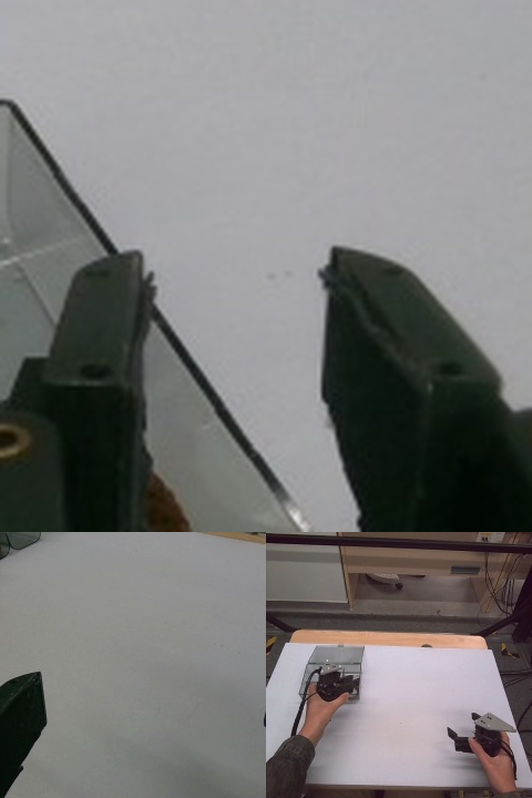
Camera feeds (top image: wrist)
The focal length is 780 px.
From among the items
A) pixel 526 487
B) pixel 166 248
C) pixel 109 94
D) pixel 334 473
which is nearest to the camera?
pixel 526 487

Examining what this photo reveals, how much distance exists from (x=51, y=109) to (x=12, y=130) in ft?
0.23

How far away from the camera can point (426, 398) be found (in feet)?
0.24

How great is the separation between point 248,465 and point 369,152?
6.17 inches

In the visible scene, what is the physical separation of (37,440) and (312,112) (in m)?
0.22

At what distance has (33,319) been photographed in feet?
0.59

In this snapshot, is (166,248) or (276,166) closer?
(166,248)

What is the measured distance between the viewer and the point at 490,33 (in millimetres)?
338

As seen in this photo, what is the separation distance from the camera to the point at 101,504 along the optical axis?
2.83 inches

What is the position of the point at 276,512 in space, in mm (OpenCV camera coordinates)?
(1, 39, 124)

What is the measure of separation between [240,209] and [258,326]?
0.04 metres

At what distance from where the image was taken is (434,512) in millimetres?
77

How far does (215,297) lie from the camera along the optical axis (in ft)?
0.67

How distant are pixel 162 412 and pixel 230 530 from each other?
24 millimetres

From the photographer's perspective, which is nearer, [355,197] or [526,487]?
[526,487]

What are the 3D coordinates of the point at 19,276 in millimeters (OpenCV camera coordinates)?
(-62, 3, 187)

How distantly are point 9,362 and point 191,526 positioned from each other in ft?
0.19

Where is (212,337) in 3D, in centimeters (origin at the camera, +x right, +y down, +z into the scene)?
(-1.4, 1.8, 19.5)

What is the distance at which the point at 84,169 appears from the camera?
220mm

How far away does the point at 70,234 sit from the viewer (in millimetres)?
158

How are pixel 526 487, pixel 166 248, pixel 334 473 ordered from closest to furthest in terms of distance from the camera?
pixel 526 487 → pixel 334 473 → pixel 166 248

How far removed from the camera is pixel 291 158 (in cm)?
24.9

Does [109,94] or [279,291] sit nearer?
[279,291]
